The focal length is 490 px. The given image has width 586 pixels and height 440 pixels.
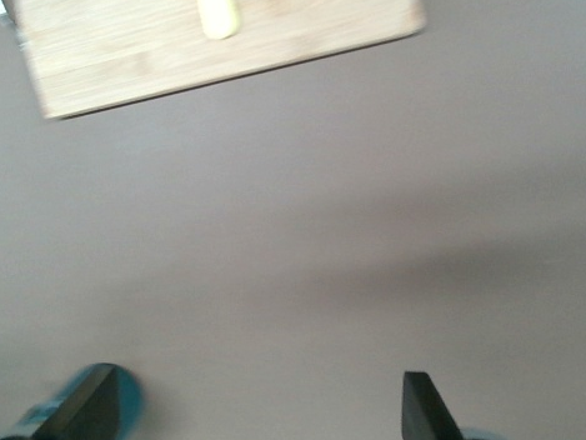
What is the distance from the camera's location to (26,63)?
0.433 metres

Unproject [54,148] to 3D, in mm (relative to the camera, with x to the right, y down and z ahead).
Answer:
(-222, -67, 448)

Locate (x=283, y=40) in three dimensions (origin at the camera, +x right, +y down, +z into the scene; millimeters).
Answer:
(-9, -152, 404)

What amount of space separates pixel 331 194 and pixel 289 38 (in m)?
0.140

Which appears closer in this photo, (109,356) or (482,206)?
(482,206)

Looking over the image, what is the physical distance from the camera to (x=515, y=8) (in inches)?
15.51

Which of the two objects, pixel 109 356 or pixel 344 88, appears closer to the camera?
pixel 344 88

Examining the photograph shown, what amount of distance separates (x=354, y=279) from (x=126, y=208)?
222 mm

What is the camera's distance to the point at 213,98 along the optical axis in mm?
427

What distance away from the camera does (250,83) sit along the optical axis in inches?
16.62

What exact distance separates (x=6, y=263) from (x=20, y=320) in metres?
0.059

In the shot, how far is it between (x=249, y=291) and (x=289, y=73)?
0.203 m

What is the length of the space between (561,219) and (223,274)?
0.310 metres

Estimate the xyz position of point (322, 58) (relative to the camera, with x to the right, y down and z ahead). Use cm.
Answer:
(2.6, -14.0, 41.4)

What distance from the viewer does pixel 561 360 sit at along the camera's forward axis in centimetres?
44.8

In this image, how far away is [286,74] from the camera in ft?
1.373

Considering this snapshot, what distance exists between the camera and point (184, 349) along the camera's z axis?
475 millimetres

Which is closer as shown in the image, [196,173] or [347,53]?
[347,53]

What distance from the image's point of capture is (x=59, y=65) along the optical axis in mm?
425

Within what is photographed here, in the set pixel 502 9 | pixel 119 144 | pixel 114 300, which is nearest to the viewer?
pixel 502 9

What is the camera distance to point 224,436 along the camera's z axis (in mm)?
490

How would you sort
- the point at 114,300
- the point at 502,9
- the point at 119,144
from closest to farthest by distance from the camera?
the point at 502,9, the point at 119,144, the point at 114,300

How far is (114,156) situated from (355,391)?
0.318 meters
